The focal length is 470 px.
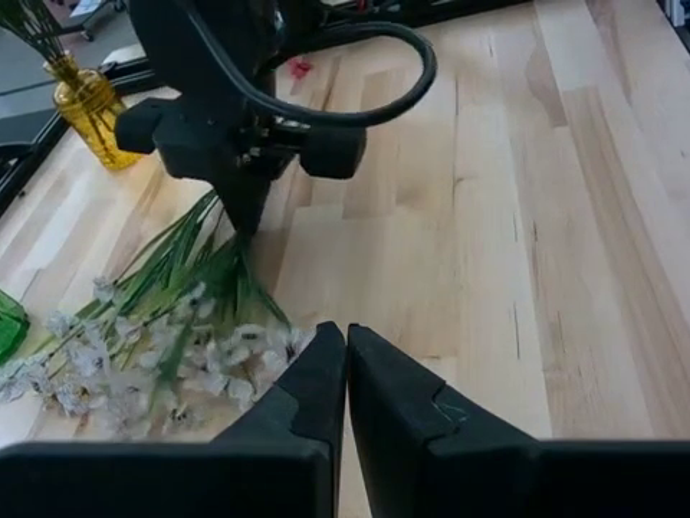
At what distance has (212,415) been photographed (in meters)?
0.30

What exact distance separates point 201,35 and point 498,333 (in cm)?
23.1

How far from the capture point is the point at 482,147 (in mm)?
394

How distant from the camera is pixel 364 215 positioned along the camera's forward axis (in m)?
0.38

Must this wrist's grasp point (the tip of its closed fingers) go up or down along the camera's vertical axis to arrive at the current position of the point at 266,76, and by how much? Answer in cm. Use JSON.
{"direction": "up", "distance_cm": 14.4}

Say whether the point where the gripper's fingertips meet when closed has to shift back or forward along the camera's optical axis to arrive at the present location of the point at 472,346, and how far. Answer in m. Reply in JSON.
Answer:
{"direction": "forward", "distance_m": 0.176}

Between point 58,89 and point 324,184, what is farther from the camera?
point 58,89

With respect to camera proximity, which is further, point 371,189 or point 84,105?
point 84,105

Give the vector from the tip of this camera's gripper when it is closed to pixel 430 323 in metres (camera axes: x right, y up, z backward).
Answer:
(0.054, -0.021, -0.193)

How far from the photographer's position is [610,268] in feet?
0.97

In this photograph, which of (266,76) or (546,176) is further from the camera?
(546,176)

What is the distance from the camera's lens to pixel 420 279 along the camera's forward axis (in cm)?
32.5

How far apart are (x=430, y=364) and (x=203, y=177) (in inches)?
7.15

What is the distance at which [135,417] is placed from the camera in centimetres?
30.9

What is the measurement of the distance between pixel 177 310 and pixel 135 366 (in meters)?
0.05

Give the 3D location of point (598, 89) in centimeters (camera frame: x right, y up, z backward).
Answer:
(20.8, 13.9, -40.2)

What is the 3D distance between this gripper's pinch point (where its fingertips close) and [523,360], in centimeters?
19.6

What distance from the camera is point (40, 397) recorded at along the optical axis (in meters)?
0.34

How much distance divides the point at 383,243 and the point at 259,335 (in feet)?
0.38

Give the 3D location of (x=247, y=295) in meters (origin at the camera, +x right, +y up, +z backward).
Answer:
(-0.075, -0.028, -0.353)

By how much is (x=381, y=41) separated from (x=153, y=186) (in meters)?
0.31

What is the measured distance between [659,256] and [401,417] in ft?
0.95

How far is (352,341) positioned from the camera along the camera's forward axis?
95 millimetres

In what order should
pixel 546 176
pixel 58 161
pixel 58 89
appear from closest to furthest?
pixel 546 176
pixel 58 89
pixel 58 161

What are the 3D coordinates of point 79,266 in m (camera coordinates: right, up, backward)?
(-0.261, -0.008, -0.435)

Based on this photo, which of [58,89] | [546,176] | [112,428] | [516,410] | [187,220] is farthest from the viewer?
[58,89]

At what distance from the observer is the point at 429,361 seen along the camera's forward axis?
0.29 m
